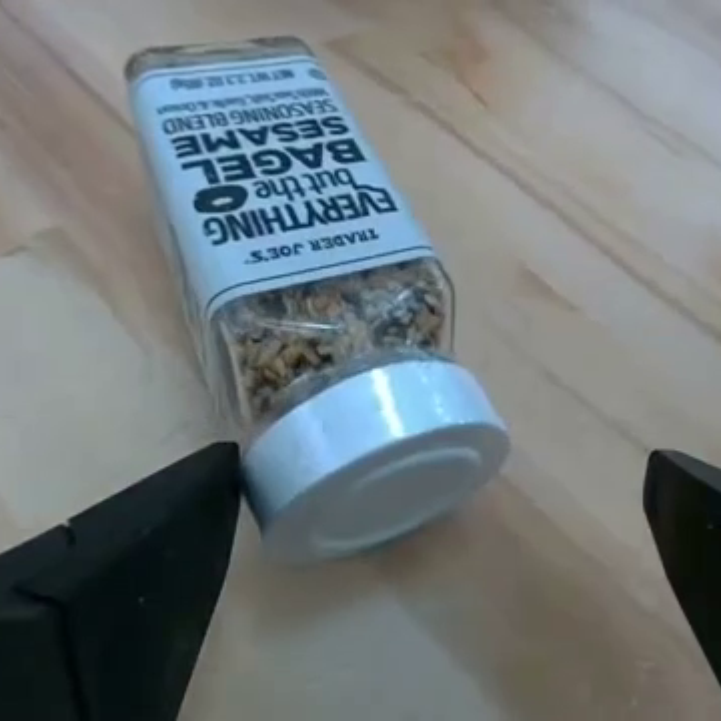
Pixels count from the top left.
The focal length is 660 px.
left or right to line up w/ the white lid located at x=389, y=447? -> Left.
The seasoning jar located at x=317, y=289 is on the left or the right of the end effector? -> Left.
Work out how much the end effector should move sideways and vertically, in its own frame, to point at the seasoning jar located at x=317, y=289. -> Left by 0.9 in, then up by 1.2 in.
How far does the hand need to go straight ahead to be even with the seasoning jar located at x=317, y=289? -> 0.3 in.
